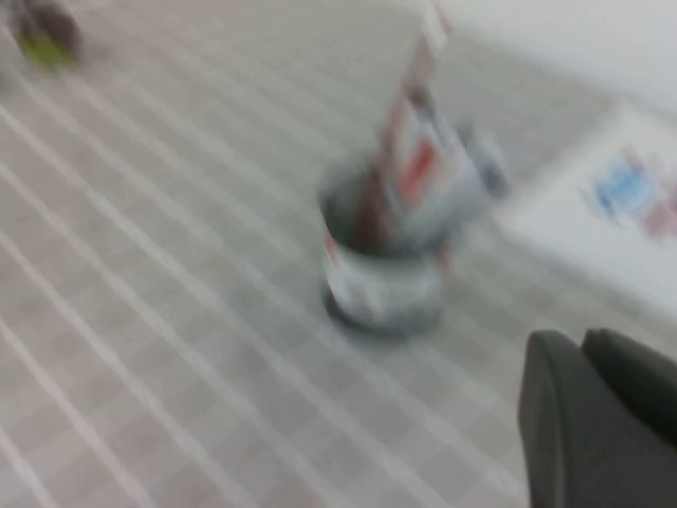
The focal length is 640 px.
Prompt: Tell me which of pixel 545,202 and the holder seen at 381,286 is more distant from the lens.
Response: pixel 545,202

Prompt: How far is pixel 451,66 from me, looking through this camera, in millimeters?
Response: about 615mm

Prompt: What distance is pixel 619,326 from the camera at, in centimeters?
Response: about 40.1cm

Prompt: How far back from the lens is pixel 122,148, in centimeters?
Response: about 50.8cm

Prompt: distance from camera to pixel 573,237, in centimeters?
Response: about 45.9cm

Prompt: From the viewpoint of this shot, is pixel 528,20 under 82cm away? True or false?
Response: true

